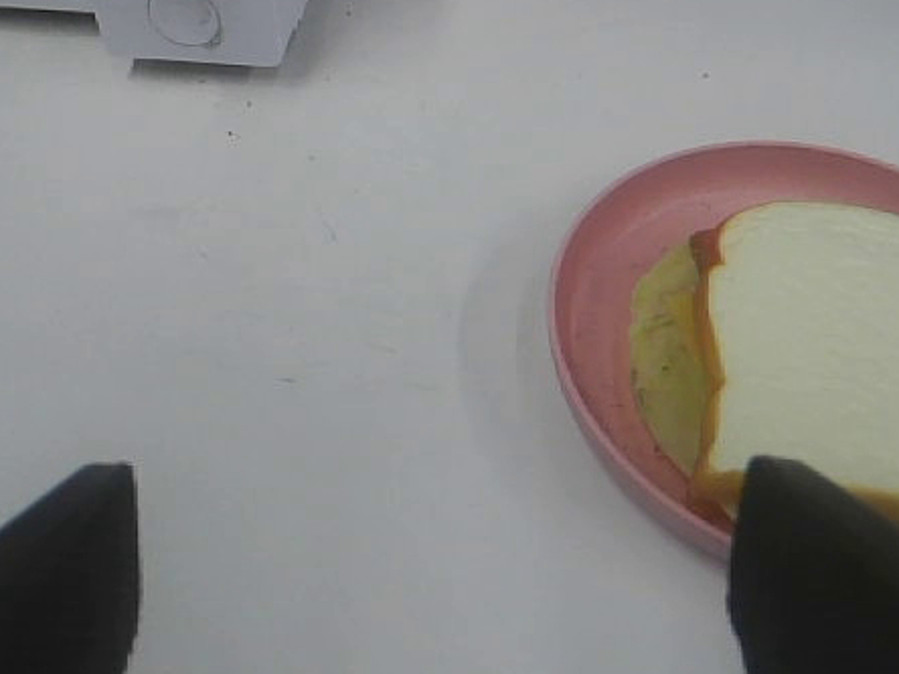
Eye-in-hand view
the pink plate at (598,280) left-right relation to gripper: Right.
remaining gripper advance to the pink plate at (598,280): 307 mm.
